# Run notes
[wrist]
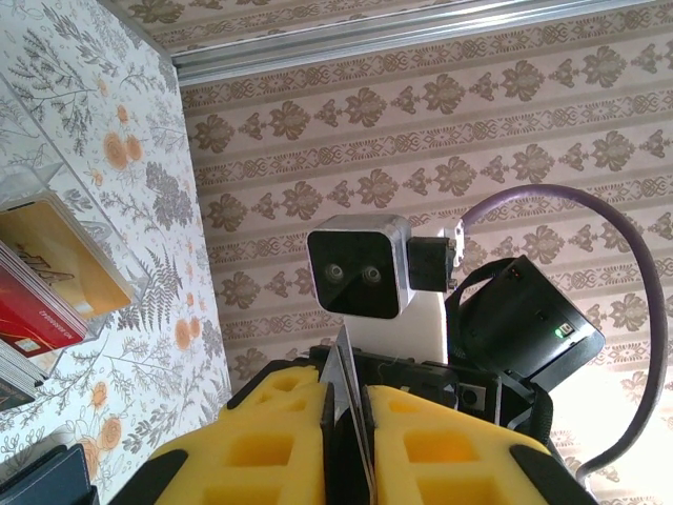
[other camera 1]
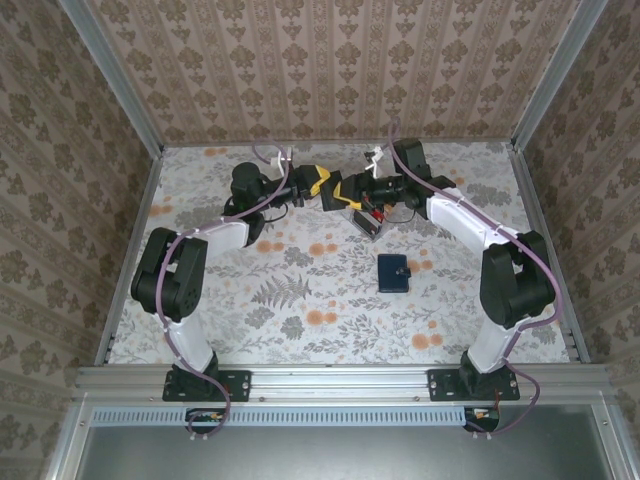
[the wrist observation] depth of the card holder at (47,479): 27.4 centimetres
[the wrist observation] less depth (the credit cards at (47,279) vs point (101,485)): The credit cards at (47,279)
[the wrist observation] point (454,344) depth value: 23.7 centimetres
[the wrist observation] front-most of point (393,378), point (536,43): Point (393,378)
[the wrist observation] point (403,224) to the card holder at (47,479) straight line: 29.5 centimetres
